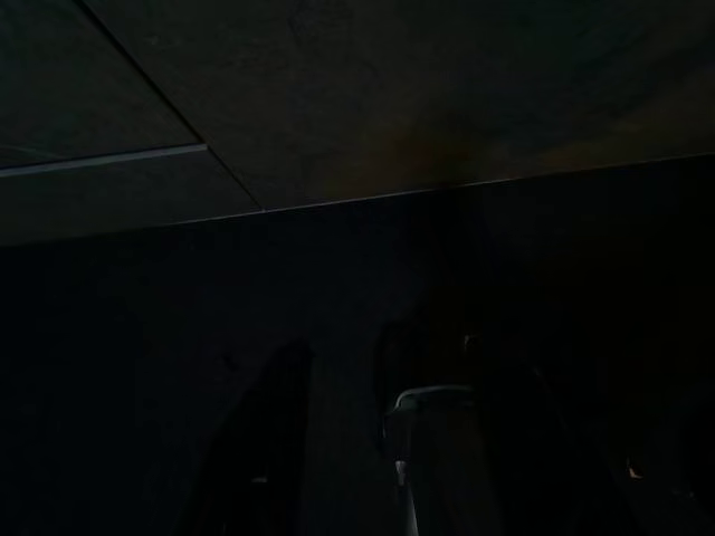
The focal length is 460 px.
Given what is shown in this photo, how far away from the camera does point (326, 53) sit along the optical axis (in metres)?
0.223

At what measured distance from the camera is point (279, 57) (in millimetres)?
220

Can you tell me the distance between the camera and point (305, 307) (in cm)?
65.4

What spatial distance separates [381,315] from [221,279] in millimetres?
238

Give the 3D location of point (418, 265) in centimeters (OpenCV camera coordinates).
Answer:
(7.9, -0.5, 65.5)

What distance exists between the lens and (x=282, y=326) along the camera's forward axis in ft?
2.144

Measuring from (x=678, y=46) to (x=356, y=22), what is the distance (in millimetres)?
204

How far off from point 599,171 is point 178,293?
0.641m

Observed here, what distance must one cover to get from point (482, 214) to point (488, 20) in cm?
45.6

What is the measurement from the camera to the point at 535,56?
255 millimetres

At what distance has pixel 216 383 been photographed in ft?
2.135

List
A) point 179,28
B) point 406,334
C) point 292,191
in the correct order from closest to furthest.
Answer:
point 179,28
point 292,191
point 406,334

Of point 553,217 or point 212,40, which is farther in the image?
point 553,217

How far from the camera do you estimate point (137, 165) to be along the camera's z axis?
347 mm

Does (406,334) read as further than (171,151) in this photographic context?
Yes

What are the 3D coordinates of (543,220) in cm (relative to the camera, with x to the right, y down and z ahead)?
(26.3, -7.1, 65.7)

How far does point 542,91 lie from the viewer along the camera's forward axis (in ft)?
1.011

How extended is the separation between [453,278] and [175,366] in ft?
1.384

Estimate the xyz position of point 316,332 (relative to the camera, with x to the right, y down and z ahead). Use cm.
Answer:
(-6.8, 9.2, 65.3)

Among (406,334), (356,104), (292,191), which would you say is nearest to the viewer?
(356,104)

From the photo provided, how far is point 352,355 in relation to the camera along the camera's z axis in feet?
2.136

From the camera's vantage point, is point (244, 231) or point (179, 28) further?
point (244, 231)

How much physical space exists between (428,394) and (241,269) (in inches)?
16.49
